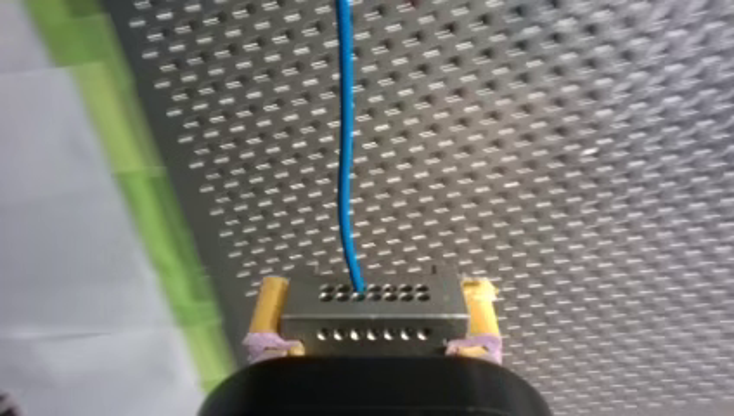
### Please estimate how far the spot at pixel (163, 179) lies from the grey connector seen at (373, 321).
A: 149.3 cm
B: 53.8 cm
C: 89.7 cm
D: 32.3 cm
D

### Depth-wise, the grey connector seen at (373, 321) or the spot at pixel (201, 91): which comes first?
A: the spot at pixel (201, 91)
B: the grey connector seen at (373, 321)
B

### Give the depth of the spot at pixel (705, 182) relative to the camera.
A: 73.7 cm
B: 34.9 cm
B

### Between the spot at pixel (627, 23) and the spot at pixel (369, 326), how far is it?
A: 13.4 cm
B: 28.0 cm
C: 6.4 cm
B

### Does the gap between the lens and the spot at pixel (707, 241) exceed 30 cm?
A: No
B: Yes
B

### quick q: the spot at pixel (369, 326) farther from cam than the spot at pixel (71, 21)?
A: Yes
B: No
B

